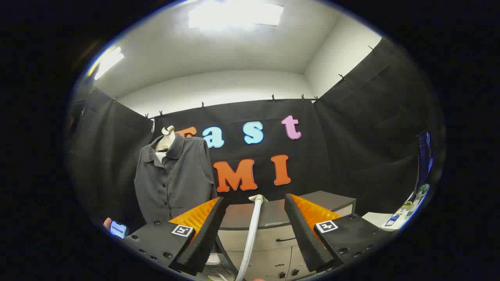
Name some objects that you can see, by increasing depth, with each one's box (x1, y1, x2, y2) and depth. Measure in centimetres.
gray button-up shirt: [134, 133, 217, 223]; 47.7 cm
orange letter: [213, 159, 257, 192]; 114.9 cm
black curtain: [154, 99, 335, 204]; 120.7 cm
orange letter: [271, 155, 291, 185]; 121.5 cm
light blue letter: [202, 126, 224, 148]; 123.7 cm
orange letter: [175, 126, 197, 137]; 124.3 cm
light blue letter: [243, 121, 264, 144]; 128.0 cm
pink letter: [281, 115, 301, 139]; 134.2 cm

